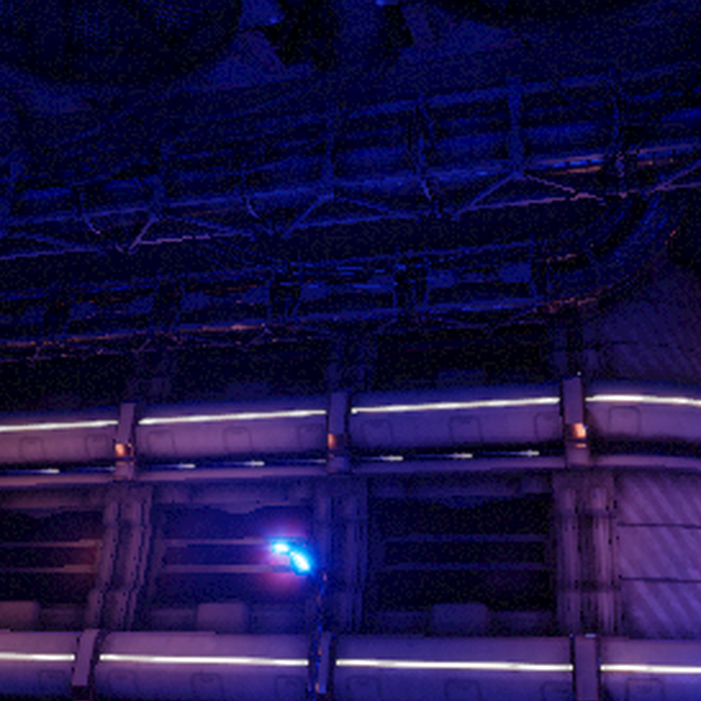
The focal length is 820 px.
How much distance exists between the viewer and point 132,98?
11638 mm

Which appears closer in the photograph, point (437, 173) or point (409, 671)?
point (437, 173)

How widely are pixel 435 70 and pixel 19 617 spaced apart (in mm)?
14907

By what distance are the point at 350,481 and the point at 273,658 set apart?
3592 millimetres

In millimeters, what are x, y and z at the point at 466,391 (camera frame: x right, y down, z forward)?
(2421, 775, 16594)

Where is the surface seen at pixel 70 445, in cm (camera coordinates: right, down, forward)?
(-606, 199, 1948)

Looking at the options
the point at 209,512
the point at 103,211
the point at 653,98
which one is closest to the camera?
the point at 653,98

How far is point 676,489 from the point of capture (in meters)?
15.9

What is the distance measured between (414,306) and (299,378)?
5.33 metres

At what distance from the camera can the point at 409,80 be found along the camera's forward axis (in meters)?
12.6

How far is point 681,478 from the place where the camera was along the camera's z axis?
15948 mm

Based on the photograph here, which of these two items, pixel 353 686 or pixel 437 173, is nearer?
pixel 437 173

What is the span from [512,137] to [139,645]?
12707 millimetres

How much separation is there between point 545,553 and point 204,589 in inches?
290

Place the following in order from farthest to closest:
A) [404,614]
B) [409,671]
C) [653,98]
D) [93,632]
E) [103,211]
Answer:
[93,632] > [404,614] > [409,671] > [103,211] > [653,98]

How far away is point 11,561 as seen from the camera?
67.3 feet

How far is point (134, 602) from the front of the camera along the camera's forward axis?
18.5m

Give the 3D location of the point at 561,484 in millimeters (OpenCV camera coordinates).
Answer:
(4212, 2569, 16055)

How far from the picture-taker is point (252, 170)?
33.8 ft

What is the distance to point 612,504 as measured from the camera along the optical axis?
15590 millimetres

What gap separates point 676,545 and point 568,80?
976 cm

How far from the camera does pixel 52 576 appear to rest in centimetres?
2000
